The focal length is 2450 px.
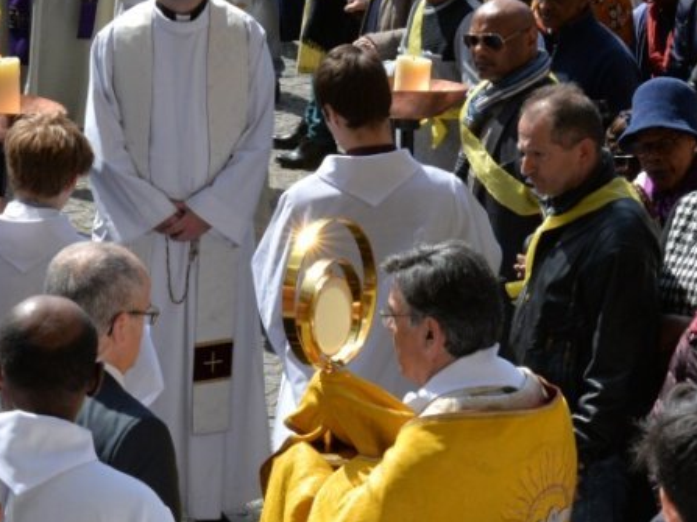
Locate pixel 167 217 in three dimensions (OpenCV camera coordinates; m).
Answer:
(-0.59, -0.14, 7.96)

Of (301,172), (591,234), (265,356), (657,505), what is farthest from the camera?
(301,172)

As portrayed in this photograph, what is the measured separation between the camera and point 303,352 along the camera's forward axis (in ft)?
17.5

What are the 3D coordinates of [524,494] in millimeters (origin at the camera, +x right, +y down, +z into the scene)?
(359, 476, 5037)

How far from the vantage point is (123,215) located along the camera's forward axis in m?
8.01

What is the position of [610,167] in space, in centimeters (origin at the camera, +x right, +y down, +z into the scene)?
(70, -25, 655)

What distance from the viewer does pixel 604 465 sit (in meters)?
6.38

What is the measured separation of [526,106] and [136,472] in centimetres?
162

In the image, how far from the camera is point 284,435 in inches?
265

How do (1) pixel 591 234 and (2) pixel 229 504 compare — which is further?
(2) pixel 229 504

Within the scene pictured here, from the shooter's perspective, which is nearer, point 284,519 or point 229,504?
point 284,519

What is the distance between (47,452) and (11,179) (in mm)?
2093

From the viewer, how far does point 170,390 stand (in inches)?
317

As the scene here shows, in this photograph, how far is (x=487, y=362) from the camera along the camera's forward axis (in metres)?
5.14

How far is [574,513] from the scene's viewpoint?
20.9 feet

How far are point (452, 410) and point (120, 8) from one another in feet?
20.7

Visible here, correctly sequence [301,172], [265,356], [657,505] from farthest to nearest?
[301,172] > [265,356] > [657,505]

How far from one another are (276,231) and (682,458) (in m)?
2.92

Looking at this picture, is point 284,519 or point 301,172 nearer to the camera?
point 284,519

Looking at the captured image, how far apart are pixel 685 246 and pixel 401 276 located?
6.76 ft

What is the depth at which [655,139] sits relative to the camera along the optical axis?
7.55 meters

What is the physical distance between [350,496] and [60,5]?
279 inches

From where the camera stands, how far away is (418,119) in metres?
7.94
